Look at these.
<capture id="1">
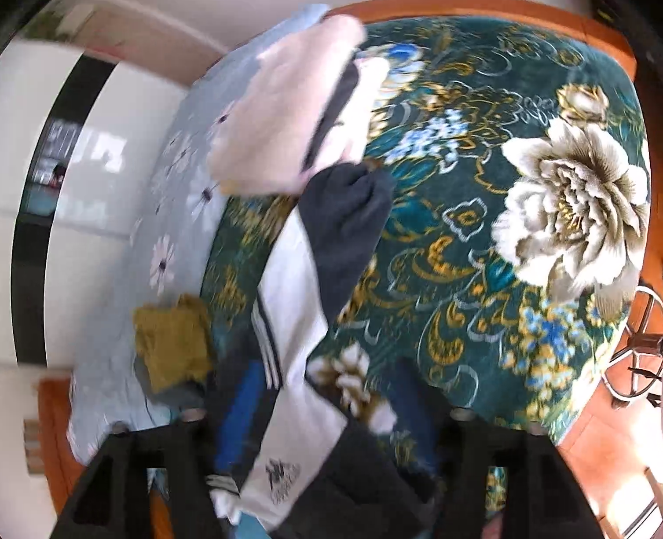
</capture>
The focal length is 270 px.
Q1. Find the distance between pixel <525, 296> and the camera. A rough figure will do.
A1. I'd estimate 24 cm.

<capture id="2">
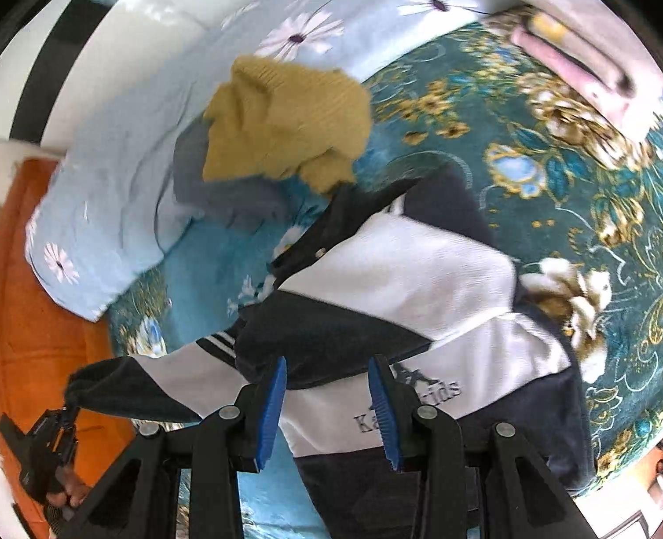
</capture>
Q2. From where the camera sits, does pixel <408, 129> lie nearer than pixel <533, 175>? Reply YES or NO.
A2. NO

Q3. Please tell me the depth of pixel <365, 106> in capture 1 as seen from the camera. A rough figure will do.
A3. Close to 34 cm.

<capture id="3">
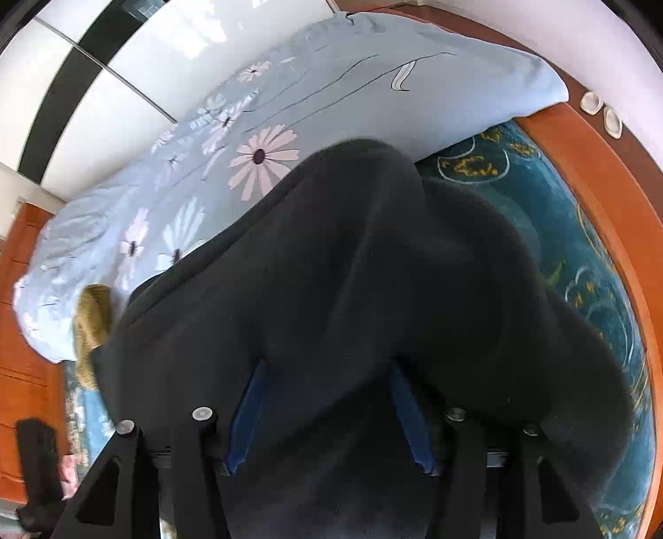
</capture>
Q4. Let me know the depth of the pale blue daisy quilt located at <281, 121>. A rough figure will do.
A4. 41 cm.

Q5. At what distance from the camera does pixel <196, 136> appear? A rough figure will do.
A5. It's about 59 cm away.

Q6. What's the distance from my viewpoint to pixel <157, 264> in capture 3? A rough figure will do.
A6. I'd estimate 43 cm.

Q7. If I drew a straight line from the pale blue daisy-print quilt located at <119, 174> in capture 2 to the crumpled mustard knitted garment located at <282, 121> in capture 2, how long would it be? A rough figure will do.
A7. Just about 56 cm.

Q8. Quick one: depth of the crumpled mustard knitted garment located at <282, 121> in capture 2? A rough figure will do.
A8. Looks like 30 cm.

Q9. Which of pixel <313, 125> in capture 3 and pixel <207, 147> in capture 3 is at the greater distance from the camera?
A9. Pixel <207, 147> in capture 3 is more distant.

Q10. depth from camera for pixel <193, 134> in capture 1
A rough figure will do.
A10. Approximately 79 cm.

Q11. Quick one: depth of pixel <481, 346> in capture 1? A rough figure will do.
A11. Estimated at 26 cm.

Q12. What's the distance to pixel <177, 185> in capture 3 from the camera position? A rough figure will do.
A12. The camera is 50 cm from pixel <177, 185> in capture 3.

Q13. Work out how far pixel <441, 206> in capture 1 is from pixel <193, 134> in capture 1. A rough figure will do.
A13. It's about 88 cm.

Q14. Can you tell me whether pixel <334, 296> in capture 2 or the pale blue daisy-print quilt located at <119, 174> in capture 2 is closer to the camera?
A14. Pixel <334, 296> in capture 2 is the nearer one.

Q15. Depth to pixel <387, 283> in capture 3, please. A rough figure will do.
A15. It's about 12 cm away.

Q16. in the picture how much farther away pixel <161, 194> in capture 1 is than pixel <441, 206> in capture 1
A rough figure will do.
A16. Around 56 cm deeper.

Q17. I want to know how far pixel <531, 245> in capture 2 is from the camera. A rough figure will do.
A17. About 24 cm.

